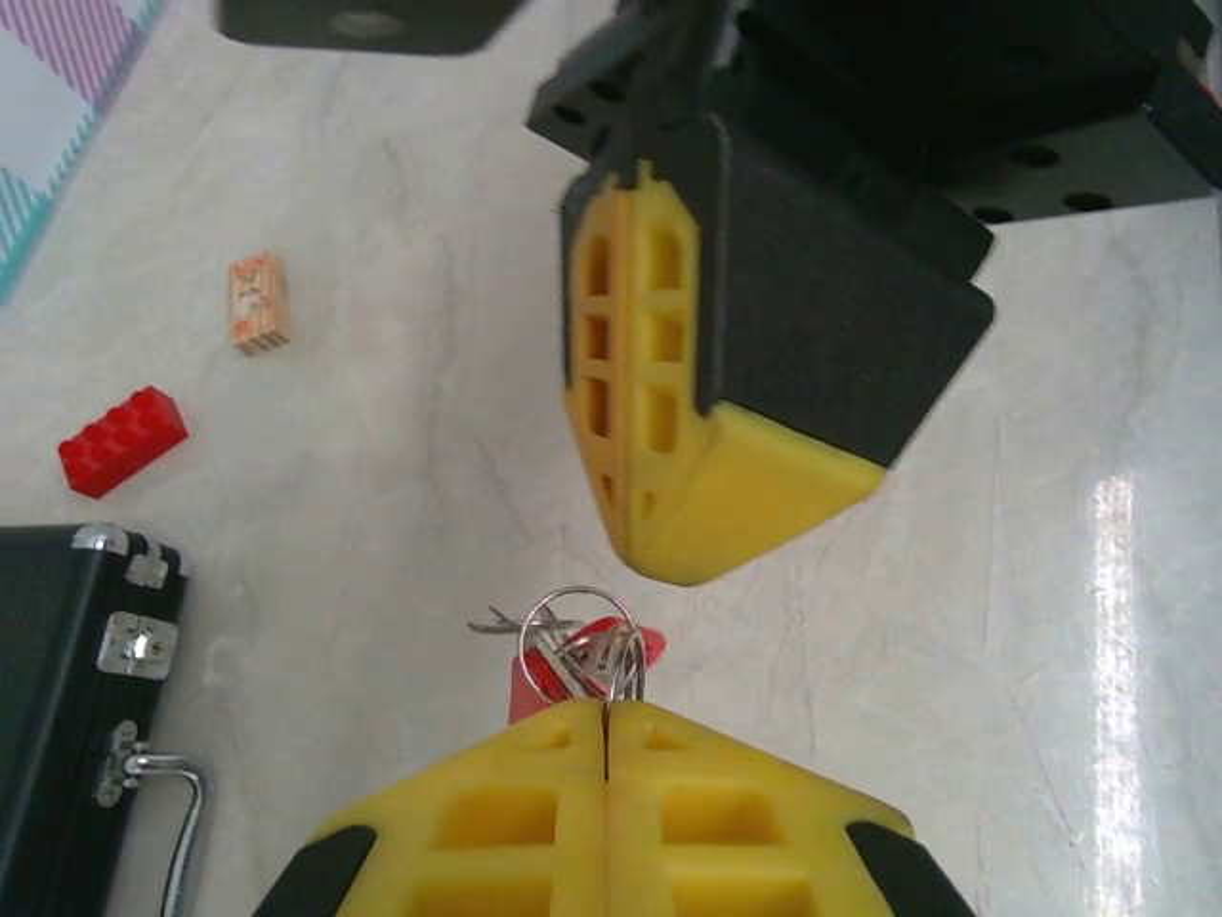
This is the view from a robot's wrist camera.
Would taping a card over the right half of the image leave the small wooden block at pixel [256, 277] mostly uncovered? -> yes
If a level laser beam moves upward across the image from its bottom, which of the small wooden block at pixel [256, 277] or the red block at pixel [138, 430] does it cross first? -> the red block
